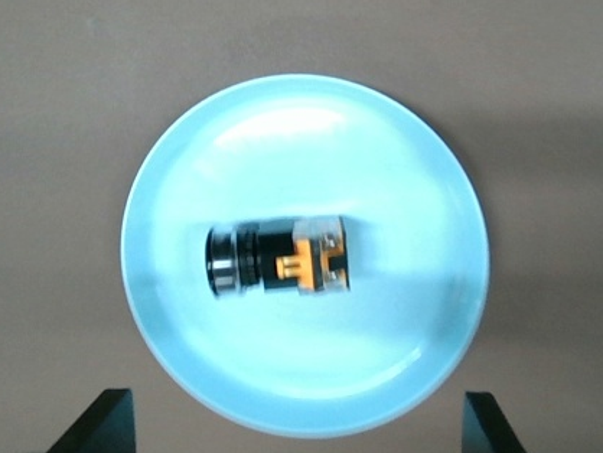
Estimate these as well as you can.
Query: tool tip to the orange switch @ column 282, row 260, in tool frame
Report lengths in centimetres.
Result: Left 1.3 centimeters / up 3.1 centimeters / forward 9.6 centimeters
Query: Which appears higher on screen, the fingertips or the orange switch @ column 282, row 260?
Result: The orange switch @ column 282, row 260
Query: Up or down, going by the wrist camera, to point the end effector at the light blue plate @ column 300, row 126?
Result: Up
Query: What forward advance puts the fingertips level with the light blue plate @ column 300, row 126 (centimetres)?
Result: Approx. 11.8 centimeters
